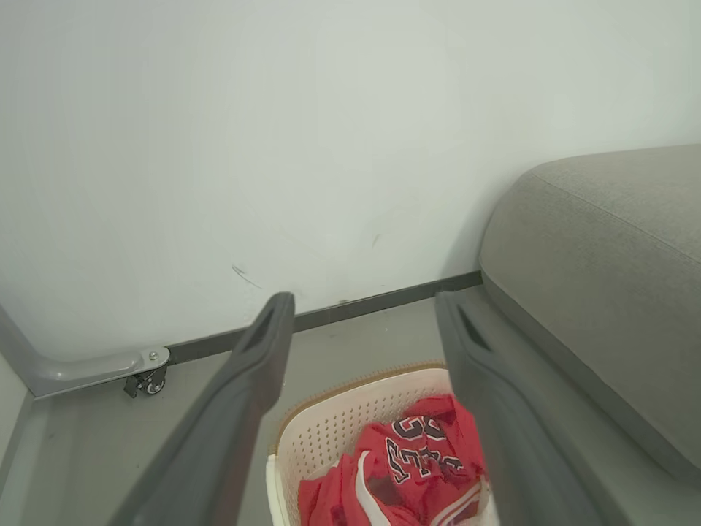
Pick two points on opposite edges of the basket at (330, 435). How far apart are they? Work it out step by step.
True size ~ 22.5 cm
Edges: (267, 492), (413, 363)
Size in pixels = sqrt((413 - 267)**2 + (492 - 363)**2) = 195 px
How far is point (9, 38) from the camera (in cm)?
34.2
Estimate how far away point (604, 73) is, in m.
0.660
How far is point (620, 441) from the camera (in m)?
0.560
